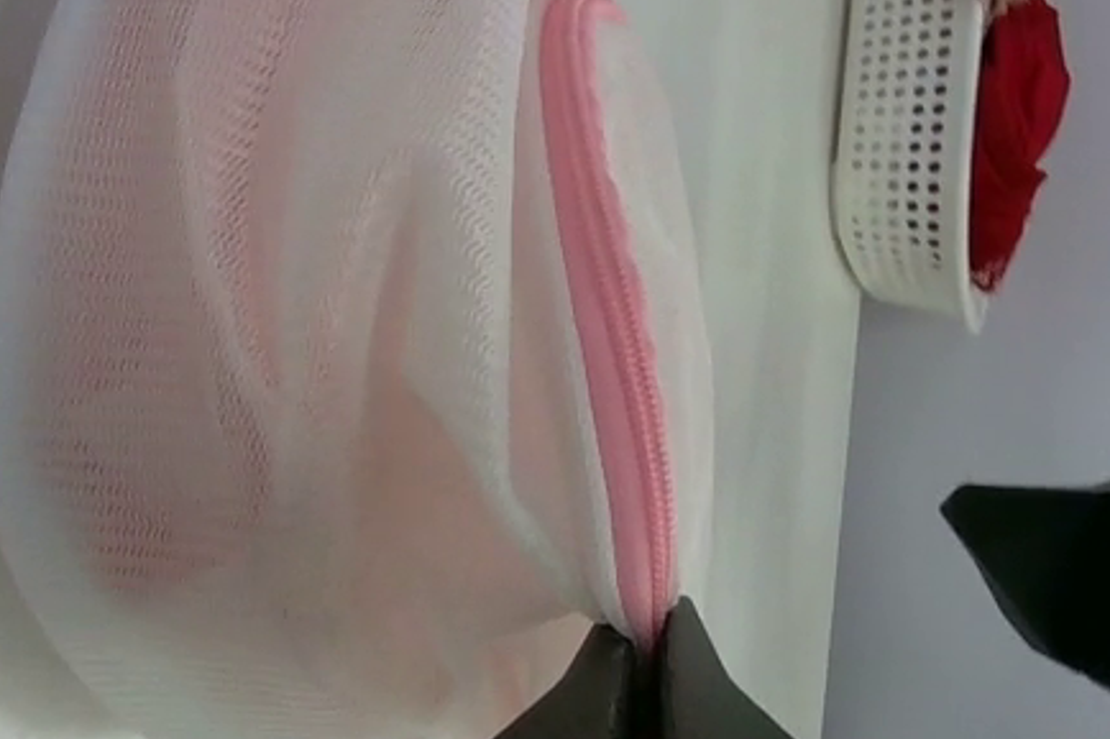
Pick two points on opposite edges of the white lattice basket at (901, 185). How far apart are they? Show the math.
True size ≈ 8.4 cm
Edge pixels: (841, 99), (974, 102)
Apparent size = √((974 - 841)² + (102 - 99)²) = 133 px
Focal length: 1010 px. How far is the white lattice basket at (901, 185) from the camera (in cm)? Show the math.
Depth = focal length · true size / apparent size = 1010 · 8.4 / 133 = 63.8 cm
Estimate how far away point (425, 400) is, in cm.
14.0
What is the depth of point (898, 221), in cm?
62.3
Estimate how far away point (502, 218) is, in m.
0.132
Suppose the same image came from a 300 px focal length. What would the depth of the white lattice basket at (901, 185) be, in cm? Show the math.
Depth = focal length · true size / apparent size = 300 · 8.4 / 133 = 18.9 cm
